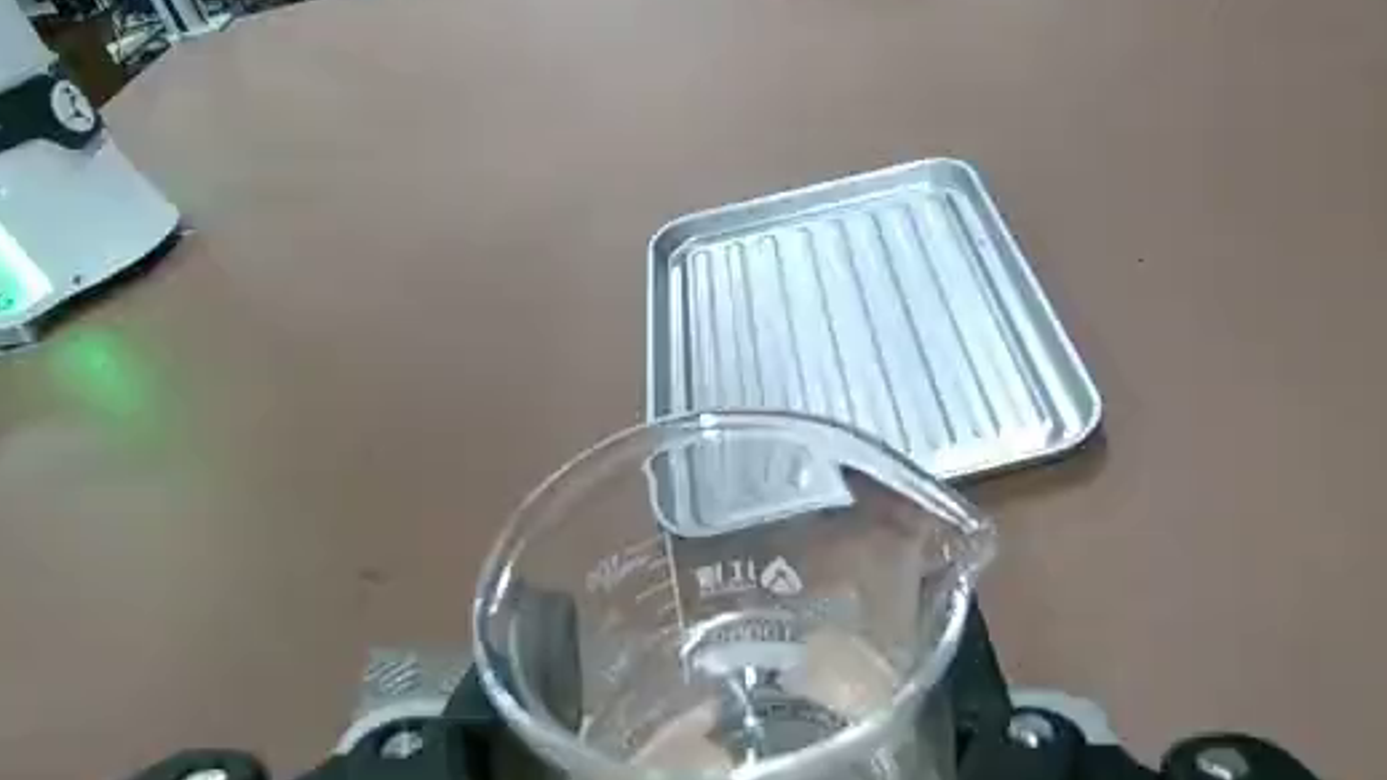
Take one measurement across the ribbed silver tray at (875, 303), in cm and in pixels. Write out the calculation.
Real span ~ 19.8 cm
Opposite edges: (648, 382), (1042, 298)
Apparent span = sqrt((1042 - 648)**2 + (382 - 298)**2) = 403 px
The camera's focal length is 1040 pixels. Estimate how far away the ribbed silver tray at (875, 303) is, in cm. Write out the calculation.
Distance from the camera = focal length * real span / apparent span = 1040 * 19.8 / 403 = 51.1 cm
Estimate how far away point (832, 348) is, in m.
0.513
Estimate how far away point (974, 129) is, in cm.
68.3
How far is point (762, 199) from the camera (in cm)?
66.3
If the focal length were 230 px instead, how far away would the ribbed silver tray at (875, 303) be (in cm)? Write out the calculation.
Distance from the camera = focal length * real span / apparent span = 230 * 19.8 / 403 = 11.3 cm
